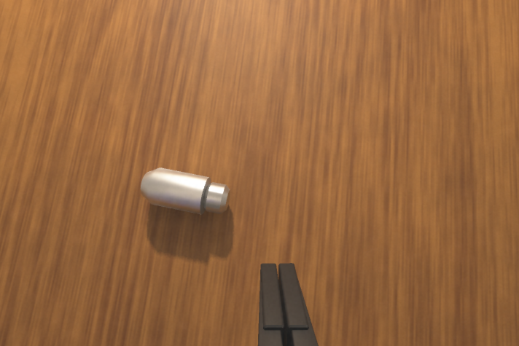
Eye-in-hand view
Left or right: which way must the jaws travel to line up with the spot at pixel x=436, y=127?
right
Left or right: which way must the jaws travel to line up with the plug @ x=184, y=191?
left
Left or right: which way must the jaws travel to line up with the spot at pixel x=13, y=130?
left
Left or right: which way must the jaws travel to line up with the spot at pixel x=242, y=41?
left
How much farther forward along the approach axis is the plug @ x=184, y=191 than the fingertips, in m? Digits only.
0.059
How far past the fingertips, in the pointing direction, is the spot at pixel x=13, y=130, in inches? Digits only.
4.2
